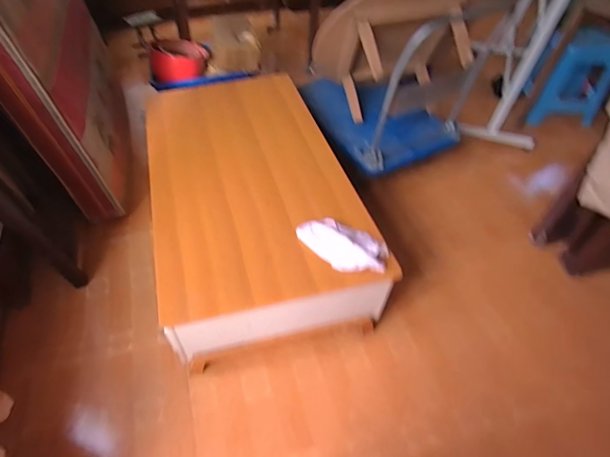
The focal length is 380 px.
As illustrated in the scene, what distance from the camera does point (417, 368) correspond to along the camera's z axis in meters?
1.478

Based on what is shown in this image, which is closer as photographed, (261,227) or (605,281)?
(261,227)

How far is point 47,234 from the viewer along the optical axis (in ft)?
5.217

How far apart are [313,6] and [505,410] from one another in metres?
2.347

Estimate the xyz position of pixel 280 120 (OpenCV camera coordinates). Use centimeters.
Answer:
(-12.0, -50.0, 176.6)

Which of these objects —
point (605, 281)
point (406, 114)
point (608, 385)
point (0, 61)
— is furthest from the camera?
point (406, 114)

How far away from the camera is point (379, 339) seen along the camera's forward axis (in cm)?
154.3

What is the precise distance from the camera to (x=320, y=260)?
4.212 feet

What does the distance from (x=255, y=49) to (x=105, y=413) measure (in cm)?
193.1

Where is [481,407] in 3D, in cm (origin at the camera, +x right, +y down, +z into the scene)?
(58.6, 60.5, 140.7)

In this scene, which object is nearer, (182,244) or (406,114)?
(182,244)

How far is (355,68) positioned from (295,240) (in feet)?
3.653

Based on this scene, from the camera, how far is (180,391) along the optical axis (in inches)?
52.56

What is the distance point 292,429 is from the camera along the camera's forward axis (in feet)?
4.329

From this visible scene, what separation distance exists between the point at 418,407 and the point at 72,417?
1216mm

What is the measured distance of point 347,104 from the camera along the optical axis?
6.735 feet

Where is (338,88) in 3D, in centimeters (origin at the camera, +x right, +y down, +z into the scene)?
(17.0, -75.8, 211.0)

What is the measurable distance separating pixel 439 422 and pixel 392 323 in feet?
1.198

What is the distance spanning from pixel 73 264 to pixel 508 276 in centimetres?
198.8

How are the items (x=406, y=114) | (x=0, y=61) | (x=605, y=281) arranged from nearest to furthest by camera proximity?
(x=0, y=61) < (x=605, y=281) < (x=406, y=114)

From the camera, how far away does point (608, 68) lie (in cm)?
221.1

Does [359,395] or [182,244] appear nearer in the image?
[182,244]

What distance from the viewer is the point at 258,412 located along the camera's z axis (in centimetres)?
133.8
